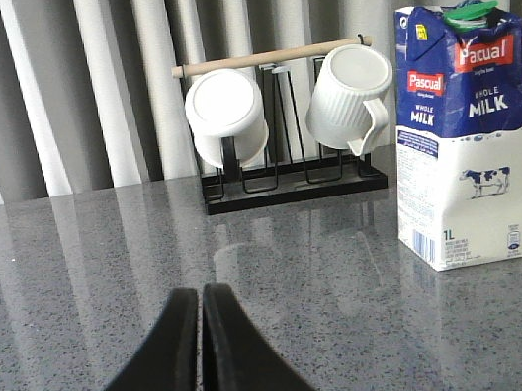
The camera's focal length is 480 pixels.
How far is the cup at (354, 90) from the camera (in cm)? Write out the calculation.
Physical span ≈ 11.7 cm
Opposite edges: (337, 148), (368, 47)
Apparent span = √((368 - 337)² + (148 - 47)²) = 106 px
Depth = focal length × physical span / apparent span = 480 × 11.7 / 106 = 53.0 cm
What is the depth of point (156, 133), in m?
0.762
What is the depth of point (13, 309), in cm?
43.6
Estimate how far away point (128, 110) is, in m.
0.742
